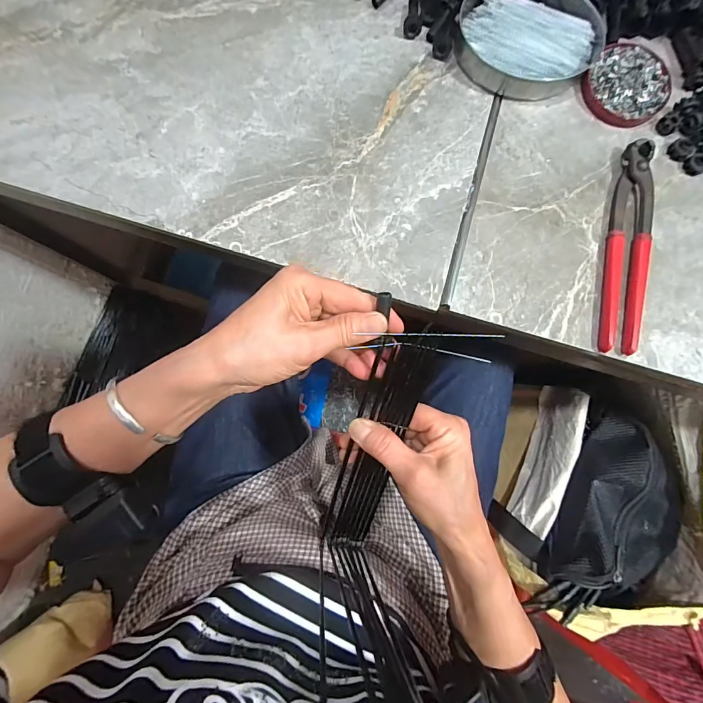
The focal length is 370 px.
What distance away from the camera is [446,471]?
0.268m

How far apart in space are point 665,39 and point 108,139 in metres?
0.558

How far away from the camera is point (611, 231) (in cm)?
35.0

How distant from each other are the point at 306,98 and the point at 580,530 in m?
0.607

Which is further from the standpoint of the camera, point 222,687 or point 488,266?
point 488,266

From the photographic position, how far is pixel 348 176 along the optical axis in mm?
349

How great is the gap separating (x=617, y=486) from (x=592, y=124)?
1.435 ft

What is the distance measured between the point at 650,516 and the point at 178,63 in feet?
2.473

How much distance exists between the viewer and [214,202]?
1.111 feet

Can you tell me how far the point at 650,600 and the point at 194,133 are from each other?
2.478 feet

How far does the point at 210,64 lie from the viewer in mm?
353

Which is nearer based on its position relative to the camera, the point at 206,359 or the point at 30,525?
the point at 206,359

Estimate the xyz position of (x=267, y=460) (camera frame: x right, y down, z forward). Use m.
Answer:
(-0.104, 0.136, 0.465)

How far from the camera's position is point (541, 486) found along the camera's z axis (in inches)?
20.85

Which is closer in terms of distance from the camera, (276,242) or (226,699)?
(226,699)

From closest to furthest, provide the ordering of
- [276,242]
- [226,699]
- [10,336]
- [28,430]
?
[226,699], [28,430], [276,242], [10,336]

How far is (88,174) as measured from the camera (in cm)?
33.5

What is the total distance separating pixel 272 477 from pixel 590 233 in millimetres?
431

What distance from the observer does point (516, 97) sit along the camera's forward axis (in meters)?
0.366

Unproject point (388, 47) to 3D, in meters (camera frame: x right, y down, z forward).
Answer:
(0.037, -0.300, 0.367)

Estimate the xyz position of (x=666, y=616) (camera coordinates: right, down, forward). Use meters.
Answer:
(0.361, 0.303, 0.428)

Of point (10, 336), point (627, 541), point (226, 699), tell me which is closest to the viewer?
point (226, 699)

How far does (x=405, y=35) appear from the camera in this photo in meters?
0.365
